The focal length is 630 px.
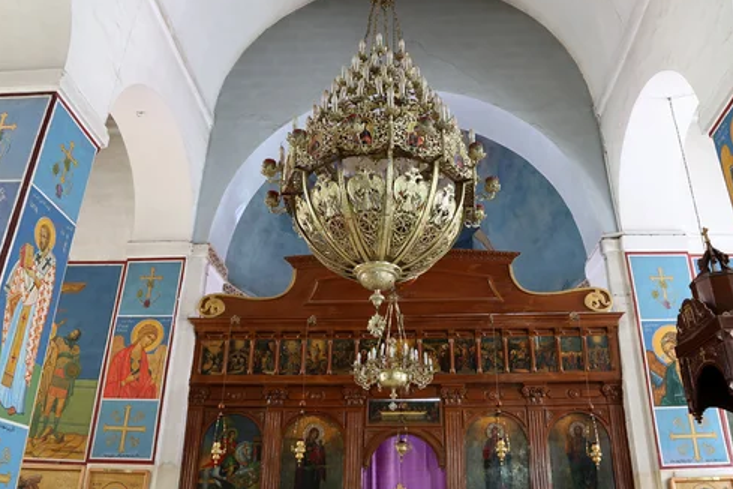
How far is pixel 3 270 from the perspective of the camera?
4331 millimetres

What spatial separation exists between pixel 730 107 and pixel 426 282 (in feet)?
13.4

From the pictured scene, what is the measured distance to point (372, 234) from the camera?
3.91 m

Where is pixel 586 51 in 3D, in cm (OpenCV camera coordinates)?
(299, -261, 851)

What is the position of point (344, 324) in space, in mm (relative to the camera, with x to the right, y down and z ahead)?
(-278, 998, 7828)

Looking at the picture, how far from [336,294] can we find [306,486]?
2313 millimetres

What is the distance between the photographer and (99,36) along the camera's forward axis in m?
5.58

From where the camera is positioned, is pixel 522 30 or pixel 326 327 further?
pixel 522 30

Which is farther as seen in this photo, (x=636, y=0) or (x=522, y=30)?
(x=522, y=30)

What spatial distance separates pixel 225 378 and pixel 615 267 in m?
4.98

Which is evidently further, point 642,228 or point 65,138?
point 642,228

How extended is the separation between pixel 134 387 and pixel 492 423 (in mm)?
4232

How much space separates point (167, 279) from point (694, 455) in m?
6.47

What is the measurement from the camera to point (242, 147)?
28.8 feet

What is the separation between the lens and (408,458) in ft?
29.3

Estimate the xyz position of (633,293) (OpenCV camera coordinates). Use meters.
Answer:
(3.24, 0.59, 7.55)

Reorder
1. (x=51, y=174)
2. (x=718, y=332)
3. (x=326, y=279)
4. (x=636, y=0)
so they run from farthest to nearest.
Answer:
1. (x=326, y=279)
2. (x=636, y=0)
3. (x=51, y=174)
4. (x=718, y=332)

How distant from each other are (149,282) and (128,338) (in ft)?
2.39

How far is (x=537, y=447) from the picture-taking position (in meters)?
7.19

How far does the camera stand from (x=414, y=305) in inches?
310

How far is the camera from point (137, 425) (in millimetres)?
7228

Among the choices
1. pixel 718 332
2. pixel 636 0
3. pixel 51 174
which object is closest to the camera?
pixel 718 332

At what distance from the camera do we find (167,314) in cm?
779
